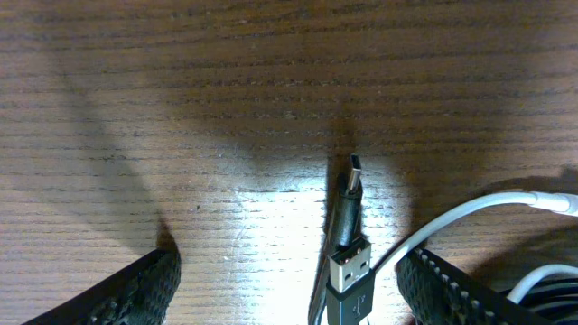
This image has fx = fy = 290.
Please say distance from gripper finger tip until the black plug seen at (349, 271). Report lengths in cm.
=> 2.1 cm
